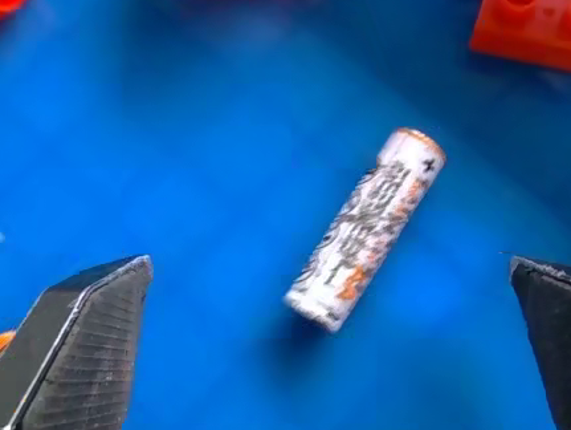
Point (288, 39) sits 14.7 cm from the camera.
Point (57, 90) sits 15.1 cm from the camera.
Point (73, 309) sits 7.2 cm from the camera.
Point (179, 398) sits 11.8 cm from the camera.
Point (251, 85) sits 14.4 cm from the camera.
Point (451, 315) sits 11.7 cm from the camera.
